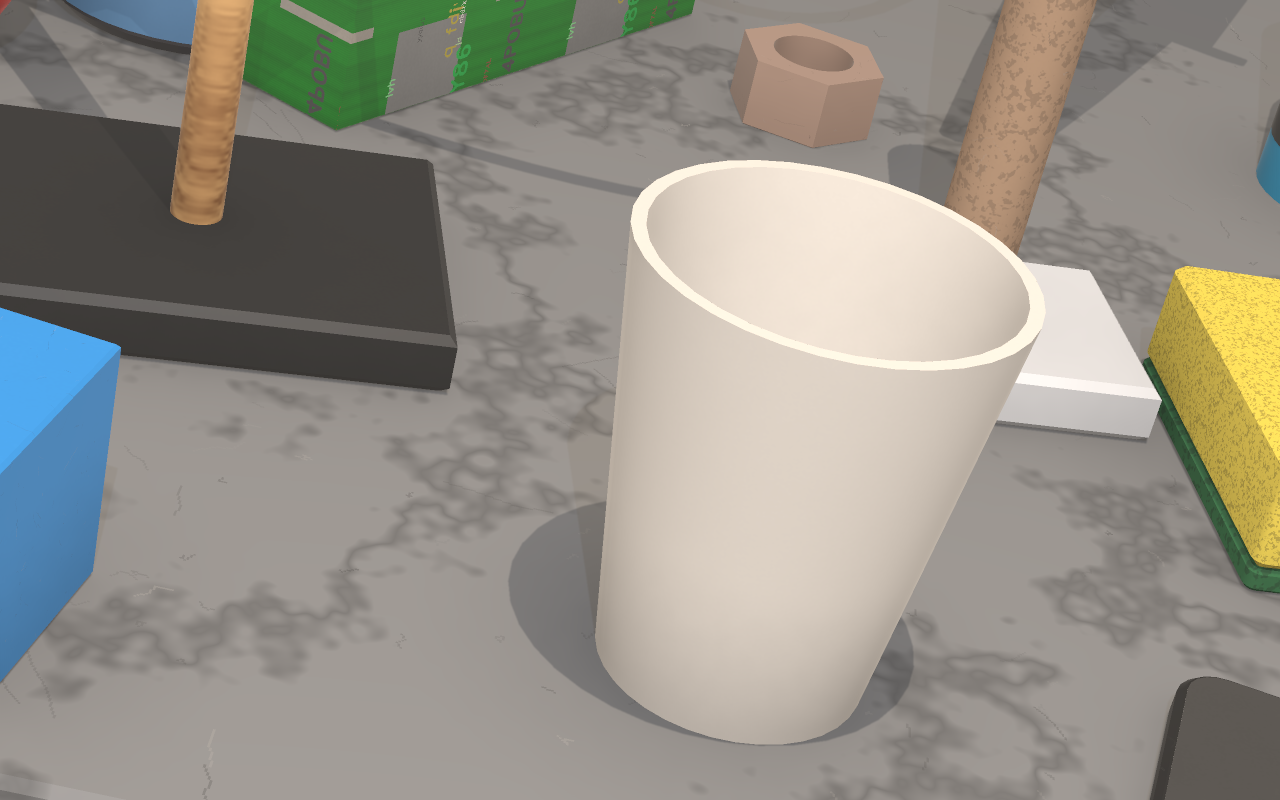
Work out how far the cup at 788,441 is from the nut at 806,85.
a) 14.2 centimetres
b) 3.0 centimetres
c) 6.5 centimetres
d) 30.9 centimetres
d) 30.9 centimetres
Work out how far point 506,123 is from point 505,547.
a) 5.4 centimetres
b) 21.4 centimetres
c) 42.3 centimetres
d) 10.8 centimetres
b) 21.4 centimetres
Work out how far point 826,466 is from point 1033,13.
a) 18.7 centimetres
b) 9.7 centimetres
c) 35.9 centimetres
d) 68.9 centimetres
a) 18.7 centimetres
Work out how far point 577,75 is from point 1028,706.
a) 30.0 centimetres
b) 18.6 centimetres
a) 30.0 centimetres
Please report the distance between the lens and the cup at 788,441.
a) 121.7 centimetres
b) 76.8 centimetres
c) 48.4 centimetres
c) 48.4 centimetres
How far from the camera would you say the nut at 806,85 is?
a) 136.6 centimetres
b) 77.6 centimetres
b) 77.6 centimetres
For my depth test, please say which of point 506,123 and point 1028,706 is the farther object.
a) point 1028,706
b) point 506,123
b) point 506,123
